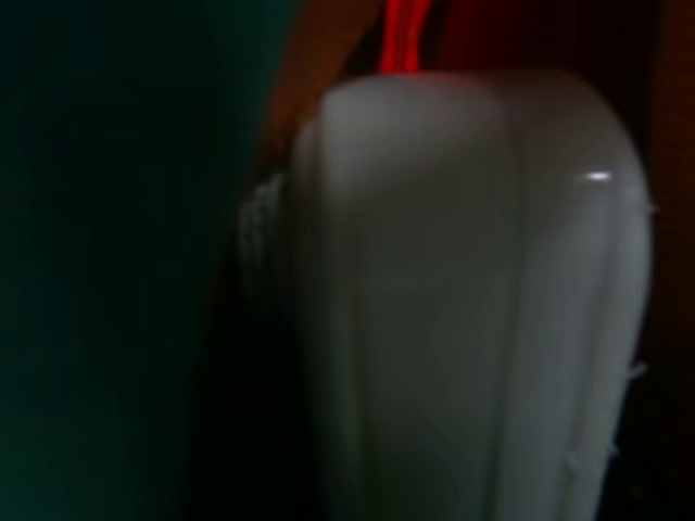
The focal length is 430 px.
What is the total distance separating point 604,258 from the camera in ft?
0.226

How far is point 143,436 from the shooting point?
0.069 metres

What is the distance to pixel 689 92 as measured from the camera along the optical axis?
0.203 feet

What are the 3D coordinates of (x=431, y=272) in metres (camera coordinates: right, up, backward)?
(0.013, -0.002, -0.066)

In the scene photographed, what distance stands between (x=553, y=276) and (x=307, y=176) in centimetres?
4.2

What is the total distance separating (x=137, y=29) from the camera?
0.065 meters

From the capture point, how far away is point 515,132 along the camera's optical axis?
0.065 meters

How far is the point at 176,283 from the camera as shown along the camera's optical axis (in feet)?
0.232

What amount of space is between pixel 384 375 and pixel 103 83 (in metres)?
0.063

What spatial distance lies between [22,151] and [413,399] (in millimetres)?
70

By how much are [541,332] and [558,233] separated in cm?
1.6

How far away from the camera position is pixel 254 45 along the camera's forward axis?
0.222 ft

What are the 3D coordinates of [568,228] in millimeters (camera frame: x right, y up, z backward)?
(35, 5, -67)

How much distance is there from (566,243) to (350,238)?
3.5cm

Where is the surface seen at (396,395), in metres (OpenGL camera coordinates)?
(0.008, -0.021, -0.068)

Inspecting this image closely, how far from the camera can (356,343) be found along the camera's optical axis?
0.069 m

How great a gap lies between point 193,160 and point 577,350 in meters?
0.072

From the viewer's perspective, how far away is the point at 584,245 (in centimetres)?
6.8
